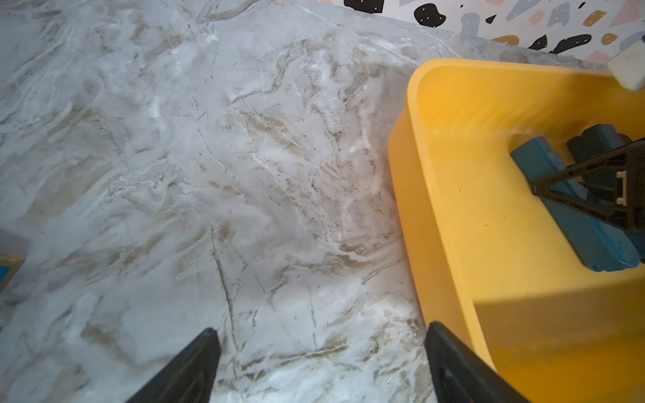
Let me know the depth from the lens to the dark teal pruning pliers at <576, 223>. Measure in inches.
Roughly 8.7 inches.
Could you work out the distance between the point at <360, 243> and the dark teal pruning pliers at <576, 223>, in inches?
Roughly 8.5 inches.
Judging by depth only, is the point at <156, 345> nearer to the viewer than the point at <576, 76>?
Yes.
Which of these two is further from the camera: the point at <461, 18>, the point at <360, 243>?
The point at <461, 18>.
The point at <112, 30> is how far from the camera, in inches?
Roughly 8.9 inches.
